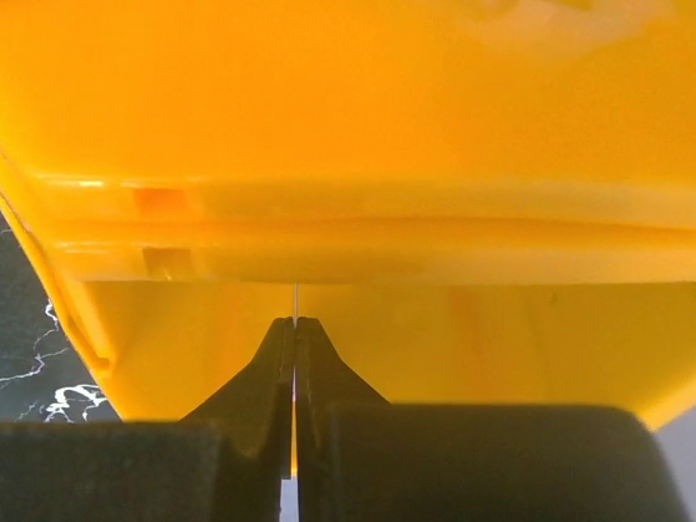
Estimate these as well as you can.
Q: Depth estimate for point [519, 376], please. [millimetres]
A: Depth: 191 millimetres.
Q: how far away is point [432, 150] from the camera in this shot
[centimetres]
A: 7.0 centimetres.
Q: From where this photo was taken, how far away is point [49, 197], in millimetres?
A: That's 66 millimetres.
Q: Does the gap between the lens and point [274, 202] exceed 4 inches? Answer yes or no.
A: no
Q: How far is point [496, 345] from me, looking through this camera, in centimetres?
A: Around 19.9 centimetres.
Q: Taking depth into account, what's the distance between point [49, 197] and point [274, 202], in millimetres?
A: Roughly 29 millimetres in a straight line.
